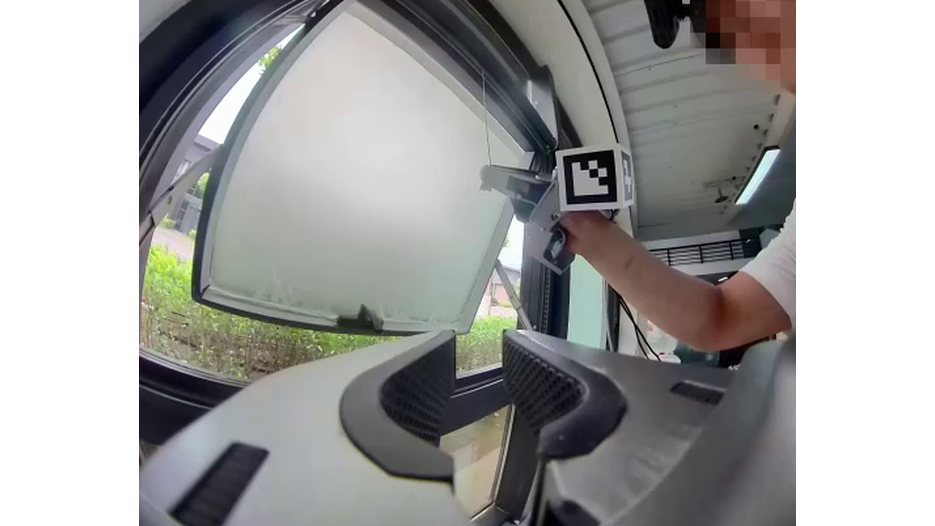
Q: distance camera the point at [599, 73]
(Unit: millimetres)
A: Maybe 798 mm.
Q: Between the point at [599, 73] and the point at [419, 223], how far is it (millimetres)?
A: It comes to 1548 mm.
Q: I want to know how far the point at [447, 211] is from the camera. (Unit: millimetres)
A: Somewhere near 593 mm.
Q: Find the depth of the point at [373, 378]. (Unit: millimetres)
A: Maybe 65 mm.
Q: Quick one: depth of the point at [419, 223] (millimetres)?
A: The camera is 549 mm from the point at [419, 223].
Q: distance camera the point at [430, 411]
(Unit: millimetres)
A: It's 93 mm away.
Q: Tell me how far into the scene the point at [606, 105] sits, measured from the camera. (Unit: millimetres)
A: The depth is 993 mm.
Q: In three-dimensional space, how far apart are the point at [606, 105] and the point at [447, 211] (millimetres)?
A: Roughly 1551 mm in a straight line.
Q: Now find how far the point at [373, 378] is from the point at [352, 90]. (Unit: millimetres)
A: Around 555 mm, point to point.
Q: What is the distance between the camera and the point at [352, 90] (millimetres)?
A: About 320 mm.
